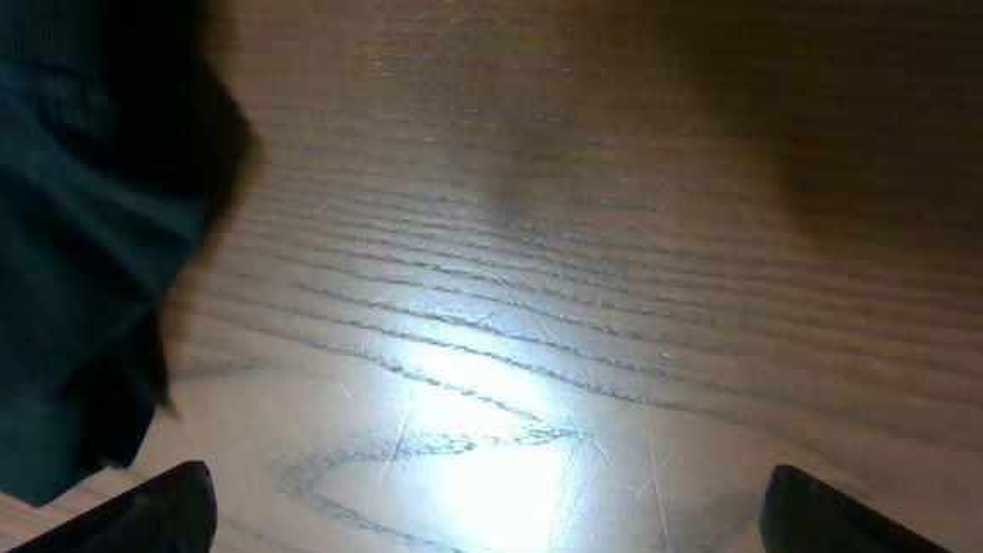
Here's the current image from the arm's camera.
Query: Checking alignment with the black fabric at (33,249): does the arm go left or right?
Result: left
Query: As the gripper's camera sees it, which way, up or down, to aim at the black fabric at (33,249)?
Result: Head up to aim at the black fabric at (33,249).
Query: Still short of the black fabric at (33,249) after the jaws advance 2 inches straight ahead?
Result: Yes
